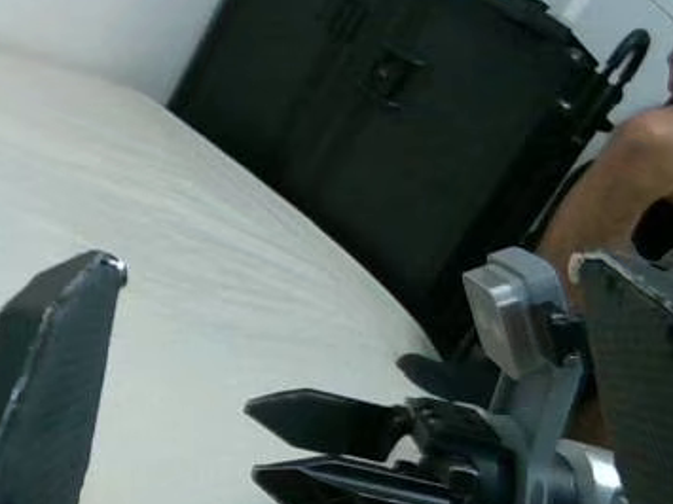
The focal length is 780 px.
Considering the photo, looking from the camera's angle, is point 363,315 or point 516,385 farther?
point 363,315

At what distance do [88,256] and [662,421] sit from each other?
7.2cm

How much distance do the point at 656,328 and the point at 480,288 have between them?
26.6 cm

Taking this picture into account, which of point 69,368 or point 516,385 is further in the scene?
point 516,385

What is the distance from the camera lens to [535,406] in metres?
0.350

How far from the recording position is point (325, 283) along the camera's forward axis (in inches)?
39.49

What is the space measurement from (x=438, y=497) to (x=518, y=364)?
0.067m

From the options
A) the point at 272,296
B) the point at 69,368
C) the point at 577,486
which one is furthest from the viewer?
the point at 272,296

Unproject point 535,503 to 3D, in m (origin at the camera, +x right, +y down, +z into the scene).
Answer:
(0.083, 0.105, 0.341)

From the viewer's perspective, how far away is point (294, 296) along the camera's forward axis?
912 mm

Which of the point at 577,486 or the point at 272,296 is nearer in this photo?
the point at 577,486

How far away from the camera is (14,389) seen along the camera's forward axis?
0.246 feet

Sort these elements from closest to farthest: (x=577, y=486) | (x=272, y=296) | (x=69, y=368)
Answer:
(x=69, y=368) < (x=577, y=486) < (x=272, y=296)

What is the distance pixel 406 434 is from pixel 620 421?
0.293 meters

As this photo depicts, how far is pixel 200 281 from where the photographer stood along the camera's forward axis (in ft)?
2.681

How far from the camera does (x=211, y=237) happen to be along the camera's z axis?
0.920 m

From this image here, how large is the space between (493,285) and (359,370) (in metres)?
0.526

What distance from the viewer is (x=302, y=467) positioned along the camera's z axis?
32.9 cm

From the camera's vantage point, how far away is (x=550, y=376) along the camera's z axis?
0.348 meters

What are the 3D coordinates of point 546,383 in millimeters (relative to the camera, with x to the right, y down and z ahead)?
(90, 57, 348)

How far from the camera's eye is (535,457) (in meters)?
0.345

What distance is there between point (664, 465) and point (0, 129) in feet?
2.817

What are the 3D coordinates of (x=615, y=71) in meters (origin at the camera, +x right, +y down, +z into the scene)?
(0.414, -0.271, 1.168)
